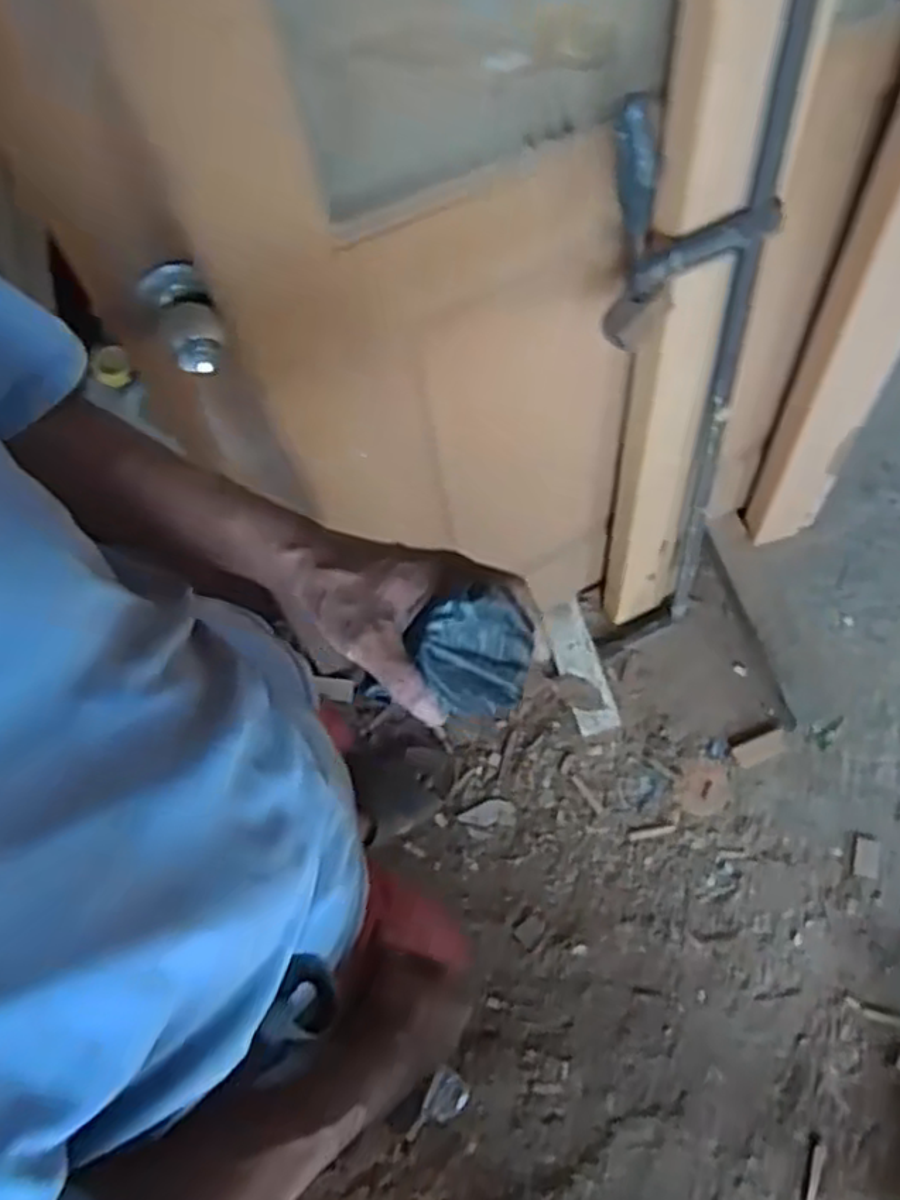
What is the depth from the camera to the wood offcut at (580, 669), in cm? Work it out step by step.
Edge pixels: (554, 604), (602, 736)
Physical size parallel to the image plane ≈ 23.9 cm
Size in the image = √((602 - 554)² + (736 - 604)²) = 140 px
Focal length ≈ 870 px
Depth = focal length · physical size / size in the image = 870 · 23.9 / 140 = 148.5 cm
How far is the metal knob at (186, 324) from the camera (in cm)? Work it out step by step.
Edge pixels: (154, 266), (216, 372)
Physical size parallel to the image plane ≈ 10.0 cm
Size in the image = √((216 - 154)² + (372 - 266)²) = 123 px
Depth = focal length · physical size / size in the image = 870 · 10.0 / 123 = 70.7 cm
